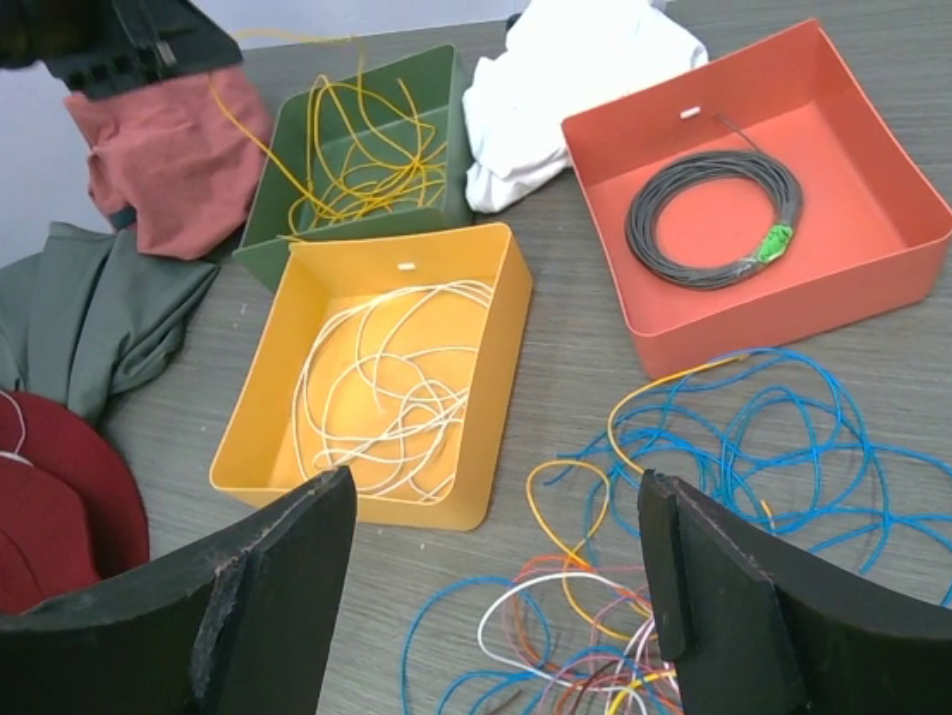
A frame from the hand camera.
If the camera pans right, does the black coil leave the frame earlier or later than whatever is at the centre right now? -> Later.
Would the NumPy slice img[:, img.shape[1] // 2:] include the grey cloth located at (78, 311)? -> No.
